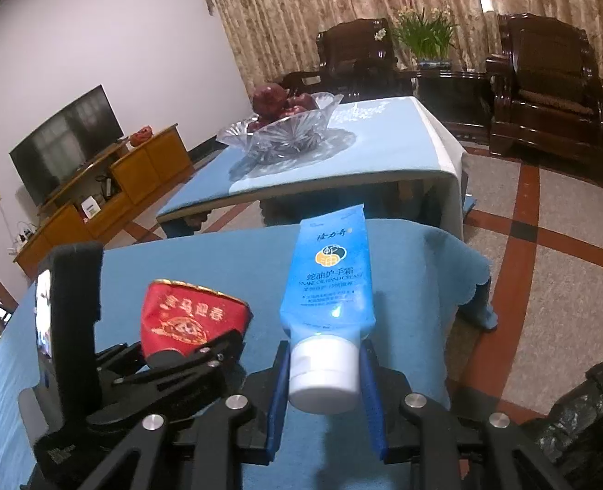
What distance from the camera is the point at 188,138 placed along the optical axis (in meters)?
3.058

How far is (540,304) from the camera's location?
60.1 cm

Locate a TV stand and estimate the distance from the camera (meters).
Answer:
[109,193], 2.364 meters

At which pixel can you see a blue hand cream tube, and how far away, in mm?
[329, 280], 142 mm

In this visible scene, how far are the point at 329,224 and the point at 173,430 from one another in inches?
6.03

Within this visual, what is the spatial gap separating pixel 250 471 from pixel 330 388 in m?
0.112

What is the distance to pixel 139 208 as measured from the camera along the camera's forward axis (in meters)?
2.444

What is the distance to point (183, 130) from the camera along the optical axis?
2.991 metres

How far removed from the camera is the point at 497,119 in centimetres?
121.6

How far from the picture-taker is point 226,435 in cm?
5.9

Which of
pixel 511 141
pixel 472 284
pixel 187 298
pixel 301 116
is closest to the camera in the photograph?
pixel 187 298

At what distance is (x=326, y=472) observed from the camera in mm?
123

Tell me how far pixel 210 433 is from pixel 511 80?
1.898 m

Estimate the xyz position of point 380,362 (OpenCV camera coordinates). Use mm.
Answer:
(53, 79, 172)

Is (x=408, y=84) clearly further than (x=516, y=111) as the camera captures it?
Yes

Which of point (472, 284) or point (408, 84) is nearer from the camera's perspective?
point (472, 284)

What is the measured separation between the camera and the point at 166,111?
2.746m

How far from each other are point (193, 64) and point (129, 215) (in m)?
2.017

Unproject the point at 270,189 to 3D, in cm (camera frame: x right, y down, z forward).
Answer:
(-5.1, -9.1, 45.0)
